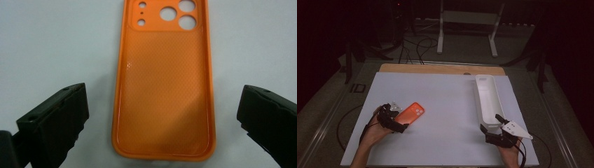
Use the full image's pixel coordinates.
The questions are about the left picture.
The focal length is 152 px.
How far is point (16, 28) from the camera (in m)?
0.150
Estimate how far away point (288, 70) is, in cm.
12.6
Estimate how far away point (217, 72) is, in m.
0.129
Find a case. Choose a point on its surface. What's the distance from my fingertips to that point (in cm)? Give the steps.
Where the fingertips would meet: pixel (162, 93), depth ≈ 11.2 cm
Case: pixel (165, 84), depth ≈ 12.7 cm
Forward = object depth − fingertip depth = 12.7 − 11.2 = 1.5 cm
Right of the fingertips ≈ 0.3 cm
Down from the fingertips ≈ -0.6 cm
Distance = √(forward² + right² + down²) = √(1.5² + 0.3² + (-0.6)²) = 1.6 cm
